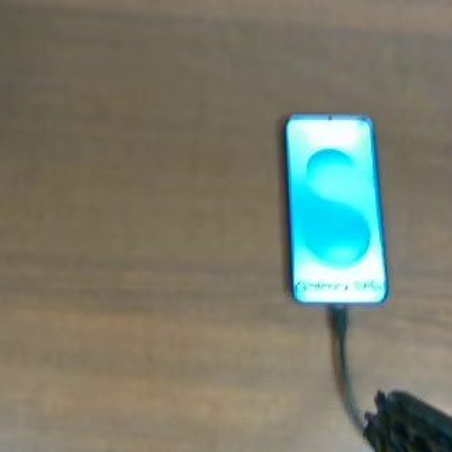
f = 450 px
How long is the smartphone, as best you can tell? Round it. around 16 centimetres
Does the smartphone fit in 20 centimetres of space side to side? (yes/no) yes
